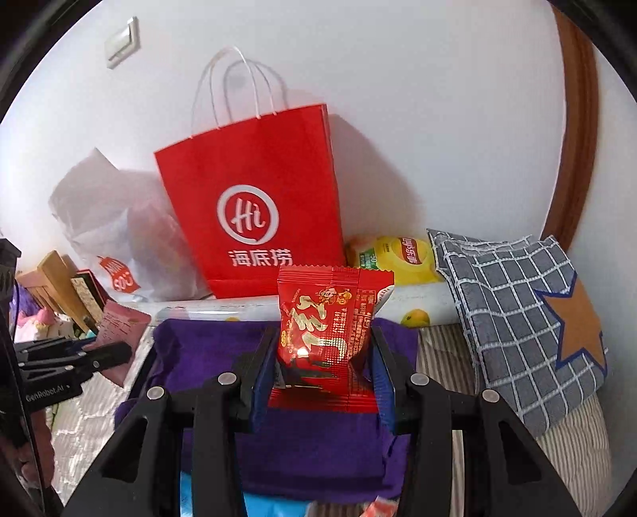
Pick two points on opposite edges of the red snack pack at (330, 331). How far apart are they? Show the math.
True span ≈ 5.6 cm
Opposite edges: (325, 391), (337, 266)
Span in pixels = sqrt((337 - 325)^2 + (391 - 266)^2) = 126 px
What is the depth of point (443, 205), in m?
0.37
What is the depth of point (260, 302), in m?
0.32
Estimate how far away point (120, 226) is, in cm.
27.1
